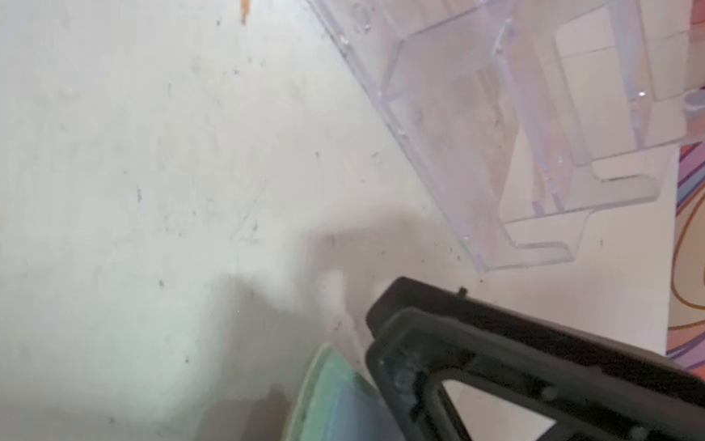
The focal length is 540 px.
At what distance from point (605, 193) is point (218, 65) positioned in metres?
0.162

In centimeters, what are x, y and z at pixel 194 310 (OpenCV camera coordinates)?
(-3.2, 1.7, 10.6)

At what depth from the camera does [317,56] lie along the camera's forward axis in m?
0.143

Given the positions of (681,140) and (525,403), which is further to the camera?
(681,140)

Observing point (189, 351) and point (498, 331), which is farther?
point (498, 331)

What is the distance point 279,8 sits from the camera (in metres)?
0.130

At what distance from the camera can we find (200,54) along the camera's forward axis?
0.109 meters

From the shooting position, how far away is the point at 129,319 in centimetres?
9.3

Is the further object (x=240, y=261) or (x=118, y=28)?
(x=240, y=261)

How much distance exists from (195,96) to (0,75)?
0.129 feet

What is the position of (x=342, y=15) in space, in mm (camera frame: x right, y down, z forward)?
(-5, -49, 152)

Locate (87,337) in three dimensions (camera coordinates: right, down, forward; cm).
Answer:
(-4.6, 1.9, 8.5)

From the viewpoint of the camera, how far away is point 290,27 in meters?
0.134

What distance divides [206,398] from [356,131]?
8.2cm

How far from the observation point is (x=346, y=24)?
0.501 feet

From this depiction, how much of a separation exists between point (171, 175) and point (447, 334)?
62 mm

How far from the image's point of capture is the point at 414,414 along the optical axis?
0.385 ft

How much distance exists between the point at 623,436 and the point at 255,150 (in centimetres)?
8.9

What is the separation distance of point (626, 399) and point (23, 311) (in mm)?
108

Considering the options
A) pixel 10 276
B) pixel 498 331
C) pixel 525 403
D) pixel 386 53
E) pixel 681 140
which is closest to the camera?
pixel 10 276

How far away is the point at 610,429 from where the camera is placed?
114mm

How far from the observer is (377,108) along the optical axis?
167mm

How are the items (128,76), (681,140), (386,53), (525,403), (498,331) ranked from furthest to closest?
(681,140), (386,53), (498,331), (525,403), (128,76)
